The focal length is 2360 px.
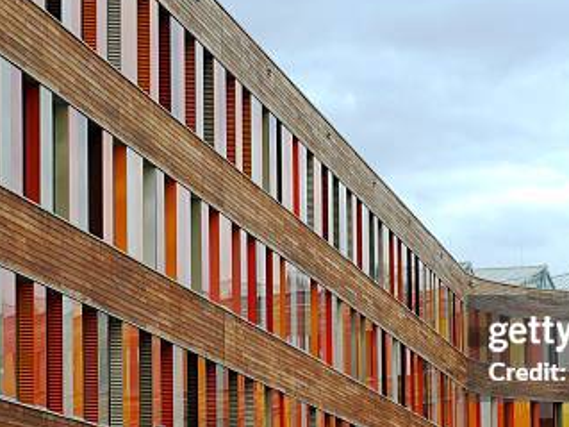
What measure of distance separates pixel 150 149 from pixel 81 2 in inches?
193

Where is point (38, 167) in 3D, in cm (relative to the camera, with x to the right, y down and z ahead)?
(-400, -75, 3858)

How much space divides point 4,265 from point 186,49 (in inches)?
539

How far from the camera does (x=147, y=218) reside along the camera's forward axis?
45687mm

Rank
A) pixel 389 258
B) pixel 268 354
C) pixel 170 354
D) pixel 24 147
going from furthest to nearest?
1. pixel 389 258
2. pixel 268 354
3. pixel 170 354
4. pixel 24 147

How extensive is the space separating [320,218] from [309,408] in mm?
5395

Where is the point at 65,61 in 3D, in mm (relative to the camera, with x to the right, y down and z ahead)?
(-3697, -2556, 39986)

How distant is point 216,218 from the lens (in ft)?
167

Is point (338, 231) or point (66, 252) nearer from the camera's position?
point (66, 252)

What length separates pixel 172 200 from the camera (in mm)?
47457

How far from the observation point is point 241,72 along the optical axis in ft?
177

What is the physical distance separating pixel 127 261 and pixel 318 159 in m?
19.3

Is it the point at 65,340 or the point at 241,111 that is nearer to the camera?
the point at 65,340

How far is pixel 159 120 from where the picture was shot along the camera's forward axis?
152 feet

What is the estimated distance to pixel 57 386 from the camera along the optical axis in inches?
1561

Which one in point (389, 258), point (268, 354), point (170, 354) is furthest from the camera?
point (389, 258)

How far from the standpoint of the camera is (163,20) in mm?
47296

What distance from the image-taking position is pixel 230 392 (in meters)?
52.0

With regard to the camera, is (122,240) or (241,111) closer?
(122,240)

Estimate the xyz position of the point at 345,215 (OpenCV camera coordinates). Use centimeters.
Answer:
(170, 5, 6636)

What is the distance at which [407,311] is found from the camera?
76.0m

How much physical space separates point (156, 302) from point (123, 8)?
5801mm

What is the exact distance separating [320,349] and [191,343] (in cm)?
1354
